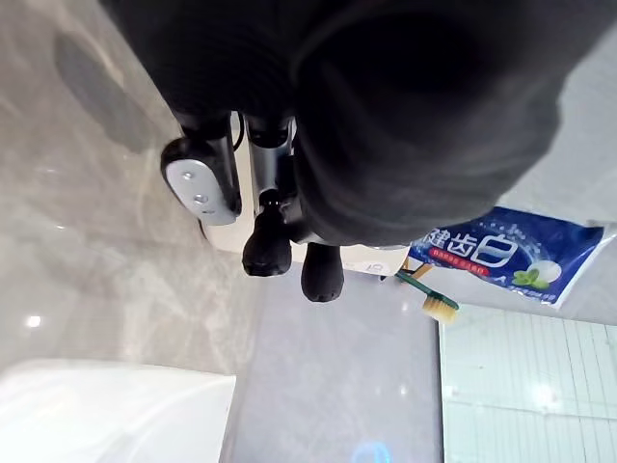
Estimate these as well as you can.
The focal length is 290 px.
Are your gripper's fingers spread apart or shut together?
Slightly open, with a small gap
The point at [501, 255] vs pixel [316, 294]: how much deeper into the scene is the first, in cm? A rough figure will do.
3
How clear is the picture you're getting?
It's a bit soft, with bright reflections on the shiny surfaces and very dark areas in the black fabric.
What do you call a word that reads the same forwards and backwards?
A palindrome
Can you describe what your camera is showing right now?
Black fabric and my dark-tipped gripper fill much of the upper view, in front of a pale object that is mostly hidden. Beside it are a blue package with large white Chinese characters and a small brush with pale bristles and a green part. Around them are glossy grey and brownish surfaces, a white shape at the lower left and a pale panel with thin lines at the lower right.
